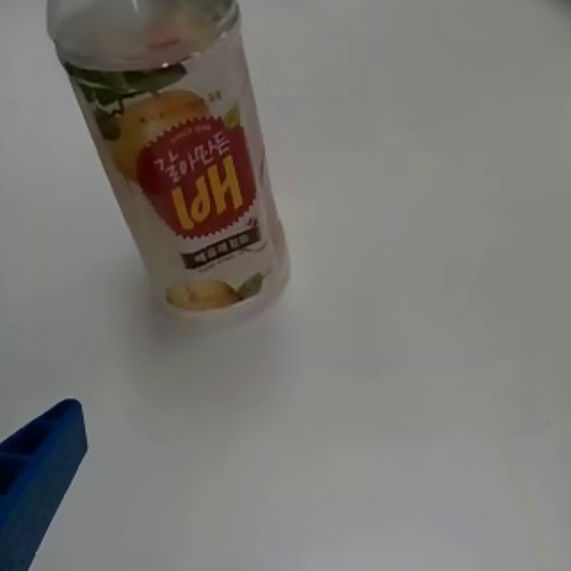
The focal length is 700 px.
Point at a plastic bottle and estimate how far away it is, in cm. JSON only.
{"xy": [194, 175], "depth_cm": 26.5}
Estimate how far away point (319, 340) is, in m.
0.311
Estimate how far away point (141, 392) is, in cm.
29.8
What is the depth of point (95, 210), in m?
0.385
